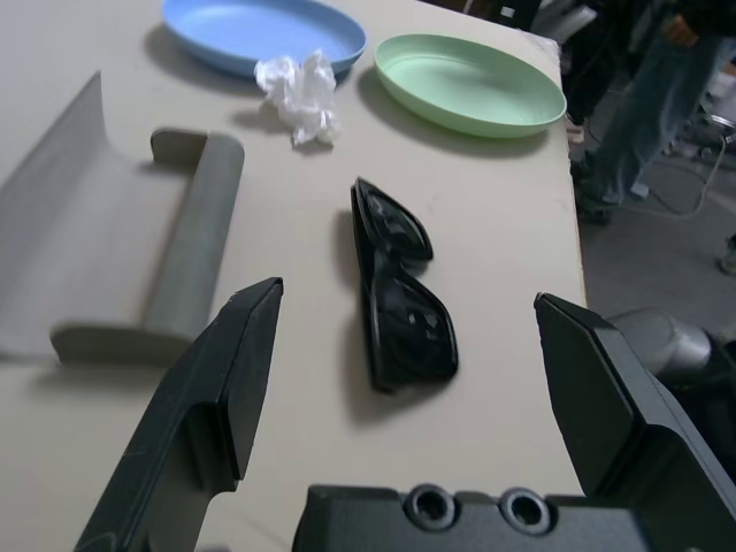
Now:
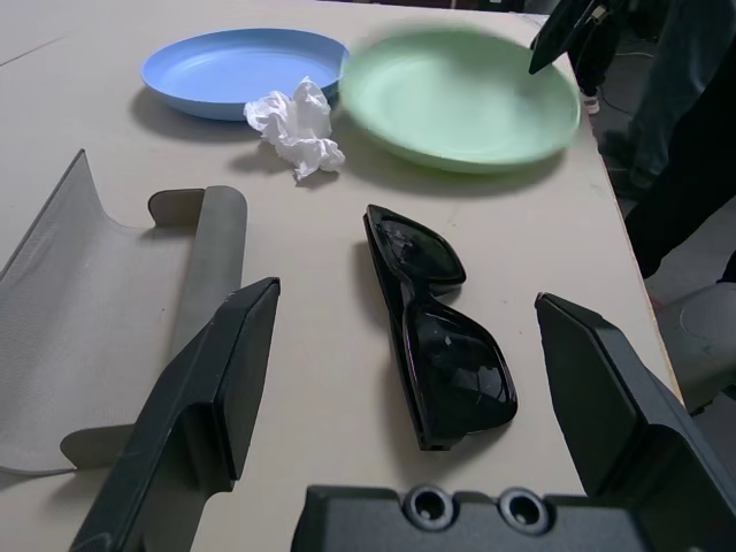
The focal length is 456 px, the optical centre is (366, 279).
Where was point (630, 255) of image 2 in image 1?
[578, 266]
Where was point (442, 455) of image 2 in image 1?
[388, 400]
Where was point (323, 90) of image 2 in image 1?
[333, 65]
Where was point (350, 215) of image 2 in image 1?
[337, 185]
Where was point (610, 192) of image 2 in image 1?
[572, 209]
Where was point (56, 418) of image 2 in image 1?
[44, 313]
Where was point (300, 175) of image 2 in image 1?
[297, 140]
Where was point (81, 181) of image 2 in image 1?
[92, 103]
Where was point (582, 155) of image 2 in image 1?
[556, 173]
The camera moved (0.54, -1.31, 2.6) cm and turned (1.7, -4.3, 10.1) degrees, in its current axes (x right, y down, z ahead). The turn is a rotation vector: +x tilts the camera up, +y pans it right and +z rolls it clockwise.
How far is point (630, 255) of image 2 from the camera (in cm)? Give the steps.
Match in image 1: (578, 266)
Lens distortion: small
Without the rotation = (578, 266) rotated by (-1.7, 4.3, -10.1) degrees = (616, 238)
Shift in y = 238 - 255 = -17 px
Pixels from centre = 238 - 279 = -41 px
Depth = (focal length * move down - pixels from centre * move ahead) / shift = (456 * (-1.31) - (-41) * 2.6) / (-17) = (-597.36 - (-106.6)) / (-17) = -490.76 / (-17) = 28.9 cm
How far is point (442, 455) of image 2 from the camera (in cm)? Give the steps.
Match in image 1: (388, 400)
Lens distortion: small
Without the rotation = (388, 400) rotated by (-1.7, 4.3, -10.1) degrees = (445, 407)
Shift in y = 407 - 455 = -48 px
Pixels from centre = 407 - 279 = 128 px
Depth = (focal length * move down - pixels from centre * move ahead) / shift = (456 * (-1.31) - 128 * 2.6) / (-48) = (-597.36 - 332.8) / (-48) = -930.16 / (-48) = 19.4 cm
